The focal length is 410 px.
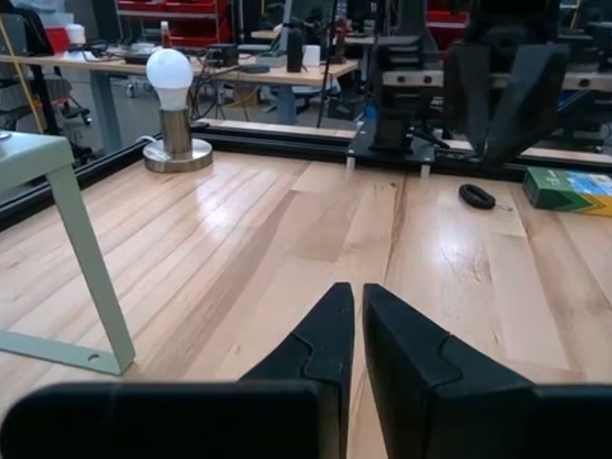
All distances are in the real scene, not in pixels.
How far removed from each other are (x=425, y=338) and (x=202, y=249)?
35.3cm

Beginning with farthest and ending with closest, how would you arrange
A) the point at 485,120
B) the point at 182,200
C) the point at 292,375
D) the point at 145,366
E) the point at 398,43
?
the point at 182,200 > the point at 398,43 > the point at 145,366 > the point at 485,120 > the point at 292,375

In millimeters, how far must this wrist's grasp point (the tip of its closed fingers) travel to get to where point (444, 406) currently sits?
56

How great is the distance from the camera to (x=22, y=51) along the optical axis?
2.132 m

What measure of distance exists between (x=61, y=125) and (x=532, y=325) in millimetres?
3237

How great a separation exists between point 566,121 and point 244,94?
351.5cm

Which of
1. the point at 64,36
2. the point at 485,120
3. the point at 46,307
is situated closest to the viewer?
the point at 485,120

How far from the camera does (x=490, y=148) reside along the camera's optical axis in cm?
23.9

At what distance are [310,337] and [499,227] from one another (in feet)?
1.395

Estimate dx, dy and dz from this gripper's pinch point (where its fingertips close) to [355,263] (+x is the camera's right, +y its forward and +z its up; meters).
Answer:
(0.032, 0.272, -0.011)

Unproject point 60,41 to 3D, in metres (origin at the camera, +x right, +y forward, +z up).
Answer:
(-1.299, 2.224, 0.996)

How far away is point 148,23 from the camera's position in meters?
4.194

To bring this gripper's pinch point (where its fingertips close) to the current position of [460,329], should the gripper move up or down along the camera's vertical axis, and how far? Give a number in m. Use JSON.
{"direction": "down", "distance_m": 0.054}

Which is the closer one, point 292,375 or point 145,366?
point 292,375

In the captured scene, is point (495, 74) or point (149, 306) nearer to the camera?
point (495, 74)

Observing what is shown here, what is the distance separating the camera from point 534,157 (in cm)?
59.5

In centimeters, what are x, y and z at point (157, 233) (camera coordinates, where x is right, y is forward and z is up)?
(-15.2, 42.9, -0.5)

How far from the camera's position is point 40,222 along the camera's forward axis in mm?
451

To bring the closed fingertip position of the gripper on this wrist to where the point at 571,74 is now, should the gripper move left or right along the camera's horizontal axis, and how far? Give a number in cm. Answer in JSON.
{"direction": "right", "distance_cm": 15.8}

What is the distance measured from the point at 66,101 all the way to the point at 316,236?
3127 millimetres

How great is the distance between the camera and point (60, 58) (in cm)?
210.7

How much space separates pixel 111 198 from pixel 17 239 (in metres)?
0.112

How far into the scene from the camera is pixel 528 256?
1.278ft

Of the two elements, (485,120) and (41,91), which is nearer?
(485,120)

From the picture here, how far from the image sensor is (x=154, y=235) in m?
0.426

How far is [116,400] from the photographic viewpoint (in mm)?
35

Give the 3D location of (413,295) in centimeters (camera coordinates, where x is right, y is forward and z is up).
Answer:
(9.0, 33.9, -5.5)
